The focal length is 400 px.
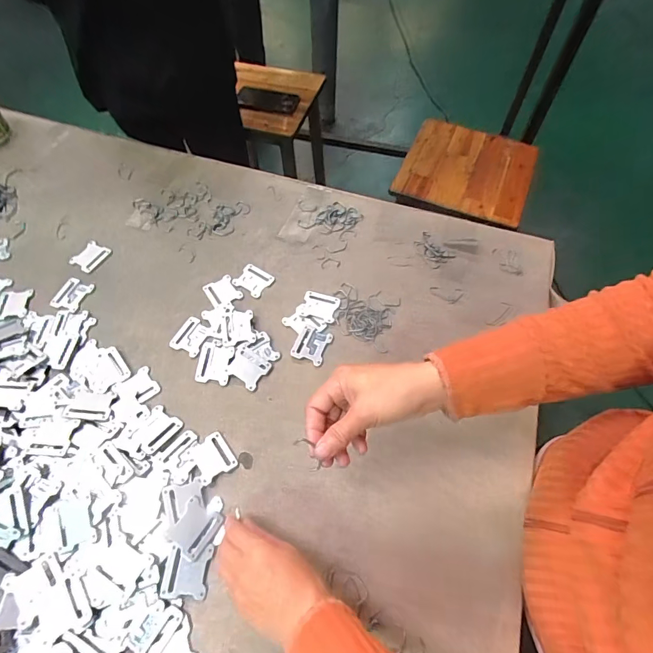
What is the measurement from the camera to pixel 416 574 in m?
0.413

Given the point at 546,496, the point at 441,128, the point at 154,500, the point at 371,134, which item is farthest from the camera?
the point at 371,134

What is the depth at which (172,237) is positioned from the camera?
0.638 m

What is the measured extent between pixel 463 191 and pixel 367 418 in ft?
2.652

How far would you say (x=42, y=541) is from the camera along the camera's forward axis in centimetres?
41.7

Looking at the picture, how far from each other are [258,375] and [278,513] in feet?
0.551

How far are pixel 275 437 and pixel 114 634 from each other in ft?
0.775

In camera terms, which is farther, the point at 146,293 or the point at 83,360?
the point at 146,293

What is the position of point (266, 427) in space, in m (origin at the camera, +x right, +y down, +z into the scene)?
(-0.073, 0.124, 0.488)

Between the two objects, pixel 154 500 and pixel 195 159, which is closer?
pixel 154 500

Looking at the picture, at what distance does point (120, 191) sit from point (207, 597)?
0.627 meters

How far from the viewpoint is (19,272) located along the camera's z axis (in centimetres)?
60.8

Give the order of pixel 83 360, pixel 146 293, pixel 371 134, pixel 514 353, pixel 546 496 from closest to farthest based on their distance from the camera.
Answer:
pixel 514 353, pixel 546 496, pixel 83 360, pixel 146 293, pixel 371 134

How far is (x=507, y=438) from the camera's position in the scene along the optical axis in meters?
0.478

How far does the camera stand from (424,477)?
46.3 cm

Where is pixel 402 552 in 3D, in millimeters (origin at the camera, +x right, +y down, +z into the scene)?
(80, 239, 423)

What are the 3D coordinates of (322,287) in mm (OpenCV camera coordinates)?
(-6, -57, 595)

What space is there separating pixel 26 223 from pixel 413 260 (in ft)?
2.074

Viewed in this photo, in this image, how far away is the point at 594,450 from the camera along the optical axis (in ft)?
1.210

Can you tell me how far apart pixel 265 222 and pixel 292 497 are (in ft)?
1.406

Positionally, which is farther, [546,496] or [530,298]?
[530,298]

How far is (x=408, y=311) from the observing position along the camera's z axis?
572 mm

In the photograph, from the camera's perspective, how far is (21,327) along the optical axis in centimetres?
55.3
